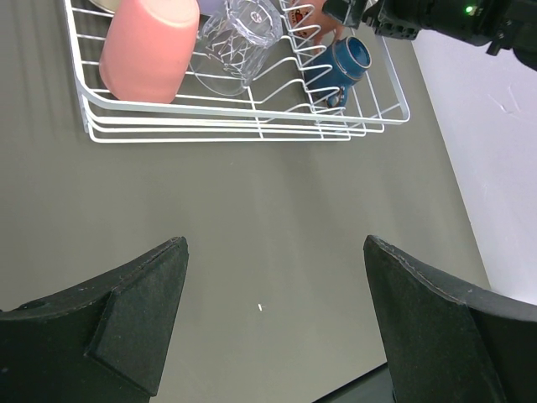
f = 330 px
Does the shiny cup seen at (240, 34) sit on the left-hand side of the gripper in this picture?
yes

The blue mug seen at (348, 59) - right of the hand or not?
yes

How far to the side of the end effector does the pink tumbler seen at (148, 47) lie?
left 10.1 centimeters

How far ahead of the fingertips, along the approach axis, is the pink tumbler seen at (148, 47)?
around 17.6 centimeters

